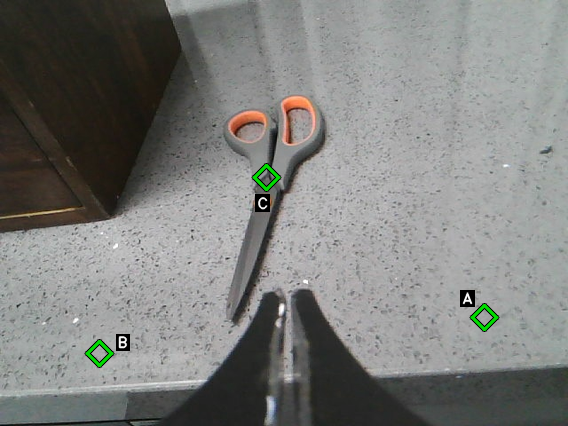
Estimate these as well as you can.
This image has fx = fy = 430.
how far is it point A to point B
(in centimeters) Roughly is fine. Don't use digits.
twenty centimetres
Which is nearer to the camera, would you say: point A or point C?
point A
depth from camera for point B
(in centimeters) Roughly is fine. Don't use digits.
twenty-three centimetres
